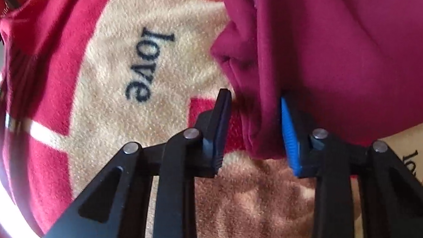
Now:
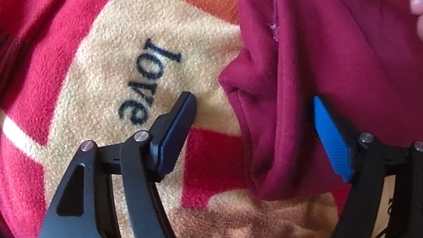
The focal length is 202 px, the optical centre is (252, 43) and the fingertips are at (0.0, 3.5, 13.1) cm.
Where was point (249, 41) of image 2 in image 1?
[232, 13]
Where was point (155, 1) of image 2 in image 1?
out of view
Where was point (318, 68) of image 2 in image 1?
[298, 26]
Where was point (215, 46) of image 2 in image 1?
[203, 22]
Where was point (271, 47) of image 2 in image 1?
[252, 14]
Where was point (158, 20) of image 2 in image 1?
[151, 11]
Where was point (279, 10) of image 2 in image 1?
out of view
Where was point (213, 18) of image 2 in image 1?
[198, 0]
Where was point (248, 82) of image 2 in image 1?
[233, 47]
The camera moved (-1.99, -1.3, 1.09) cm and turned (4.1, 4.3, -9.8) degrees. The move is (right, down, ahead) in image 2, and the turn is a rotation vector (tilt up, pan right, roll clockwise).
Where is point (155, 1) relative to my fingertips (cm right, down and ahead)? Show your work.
In image 1: out of view, so can't triangulate
Depth by eye ≈ 12.2 cm
Right of the camera ≈ -6.5 cm
Down from the camera ≈ -2.8 cm
From the fingertips = (right, down, depth) - fingertips = (-6.5, -2.8, 12.2) - (0.0, 3.5, 13.1) = (-6.5, -6.3, -0.9) cm
Is that point where the fingertips would close? no
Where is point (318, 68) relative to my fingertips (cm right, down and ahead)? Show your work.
In image 1: (298, 26)
Lens distortion: small
Without the rotation = (298, 26) rotated by (-4.1, -4.3, 9.8) degrees = (283, 47)
Parallax in x = 283 - 318 = -35 px
Pixels from centre = 283 - 252 = 31 px
Depth = (focal length · move right - pixels from centre · move ahead) / parallax = (202 · (-1.99) - 31 · 1.09) / (-35) = (-401.98 - 33.79) / (-35) = -435.77 / (-35) = 12.5 cm
Right of the camera ≈ 4.3 cm
Down from the camera ≈ 1.6 cm
From the fingertips = (right, down, depth) - fingertips = (4.3, 1.6, 12.5) - (0.0, 3.5, 13.1) = (4.3, -1.9, -0.6) cm
Is that point where the fingertips would close? no
